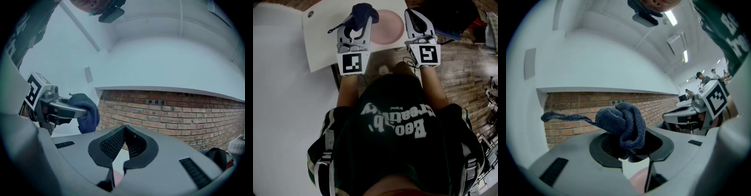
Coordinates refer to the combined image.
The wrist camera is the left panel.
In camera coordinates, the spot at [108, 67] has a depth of eighty-five centimetres.
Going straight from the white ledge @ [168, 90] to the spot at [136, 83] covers thirty-three centimetres.
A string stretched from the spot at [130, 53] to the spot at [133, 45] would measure thirty-eight centimetres.
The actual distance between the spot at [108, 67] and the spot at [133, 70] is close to forty-four centimetres.
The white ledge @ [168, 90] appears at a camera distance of forty-nine centimetres.
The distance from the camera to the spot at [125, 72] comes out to sixty-eight centimetres.
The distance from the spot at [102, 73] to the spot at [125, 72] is forty centimetres.
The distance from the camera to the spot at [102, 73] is eighty-five centimetres.
